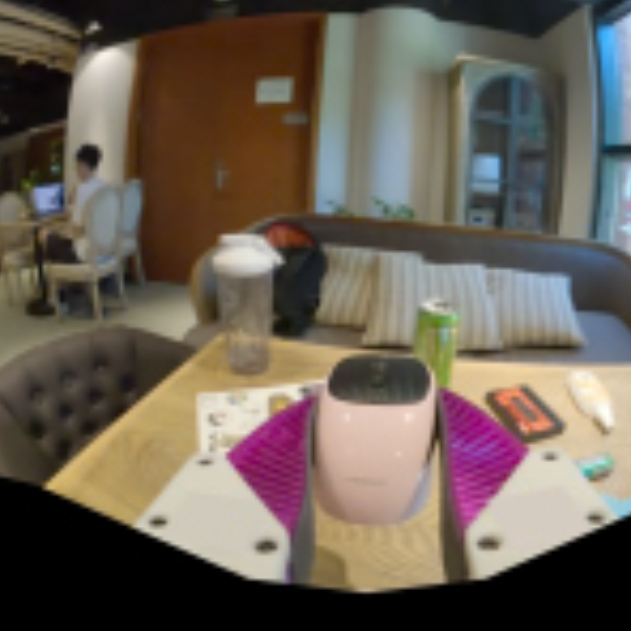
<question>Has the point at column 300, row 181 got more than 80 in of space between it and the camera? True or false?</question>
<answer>true</answer>
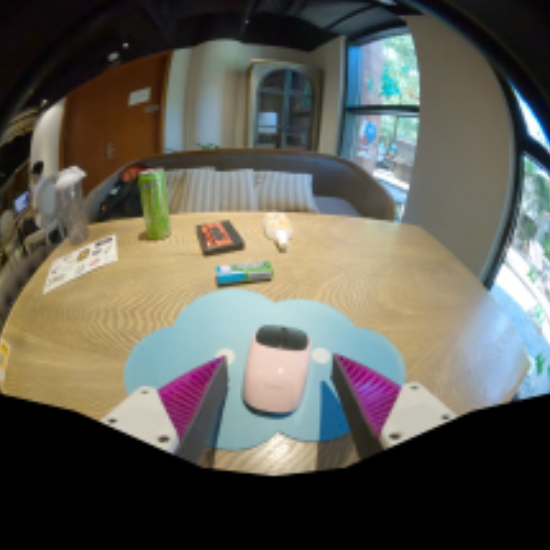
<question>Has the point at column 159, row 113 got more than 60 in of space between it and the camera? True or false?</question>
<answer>true</answer>
